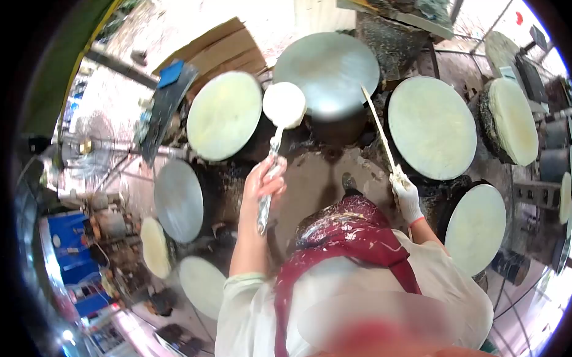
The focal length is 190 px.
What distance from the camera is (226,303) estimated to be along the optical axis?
281mm

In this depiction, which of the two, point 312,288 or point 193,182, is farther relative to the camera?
point 193,182

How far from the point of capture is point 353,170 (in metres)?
1.30

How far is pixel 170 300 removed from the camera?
5.762 feet

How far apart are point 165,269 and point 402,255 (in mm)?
1148

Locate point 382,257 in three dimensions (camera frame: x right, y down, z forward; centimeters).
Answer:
(14.1, 11.7, 23.6)

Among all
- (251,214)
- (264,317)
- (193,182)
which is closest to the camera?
(264,317)

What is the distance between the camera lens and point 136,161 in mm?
1990

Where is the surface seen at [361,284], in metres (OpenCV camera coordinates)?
(0.094, 0.136, 0.201)

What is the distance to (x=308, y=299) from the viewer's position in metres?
0.20

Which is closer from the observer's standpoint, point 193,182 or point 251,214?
point 251,214

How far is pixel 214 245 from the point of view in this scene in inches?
34.00

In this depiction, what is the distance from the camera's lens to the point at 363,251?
268 mm

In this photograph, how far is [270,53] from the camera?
1578 mm

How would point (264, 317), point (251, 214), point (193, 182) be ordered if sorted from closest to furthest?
point (264, 317) < point (251, 214) < point (193, 182)

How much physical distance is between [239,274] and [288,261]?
131 mm

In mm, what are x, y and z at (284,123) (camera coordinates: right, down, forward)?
(-5, -125, 415)

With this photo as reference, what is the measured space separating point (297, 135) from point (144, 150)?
100.0 cm

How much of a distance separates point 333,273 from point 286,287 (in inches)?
2.97

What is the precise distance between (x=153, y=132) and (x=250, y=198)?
0.84 meters

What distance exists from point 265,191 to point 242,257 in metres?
0.16

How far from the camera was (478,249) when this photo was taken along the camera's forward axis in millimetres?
432
